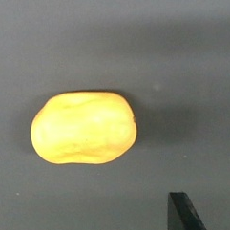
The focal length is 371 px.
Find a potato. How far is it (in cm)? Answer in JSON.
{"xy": [83, 127], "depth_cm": 30.2}
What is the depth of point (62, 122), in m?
0.30
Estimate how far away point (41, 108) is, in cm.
35.4
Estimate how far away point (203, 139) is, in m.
0.36
